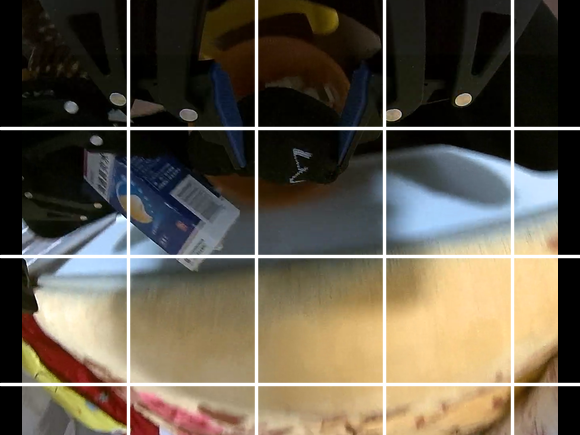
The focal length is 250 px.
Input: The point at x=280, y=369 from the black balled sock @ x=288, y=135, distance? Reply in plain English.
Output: Roughly 5.6 inches in a straight line.
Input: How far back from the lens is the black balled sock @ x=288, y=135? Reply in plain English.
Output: The depth is 4.0 inches.
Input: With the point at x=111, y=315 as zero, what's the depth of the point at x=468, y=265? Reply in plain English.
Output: Looks like -2.1 inches.
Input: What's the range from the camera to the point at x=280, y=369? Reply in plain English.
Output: About 5.6 inches.
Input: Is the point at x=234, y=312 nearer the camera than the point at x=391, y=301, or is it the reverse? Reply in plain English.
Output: The point at x=391, y=301 is nearer.
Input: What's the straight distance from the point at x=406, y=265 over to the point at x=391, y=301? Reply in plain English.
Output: I'd say 0.9 inches.
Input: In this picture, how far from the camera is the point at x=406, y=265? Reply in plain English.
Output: Looks like 5.3 inches.
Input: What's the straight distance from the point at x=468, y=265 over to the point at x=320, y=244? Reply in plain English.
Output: Best guess: 5.7 inches.
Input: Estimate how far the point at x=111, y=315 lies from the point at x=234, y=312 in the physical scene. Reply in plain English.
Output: They're about 5.3 inches apart.
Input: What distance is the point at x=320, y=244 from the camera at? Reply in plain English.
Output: Estimated at 9.5 inches.
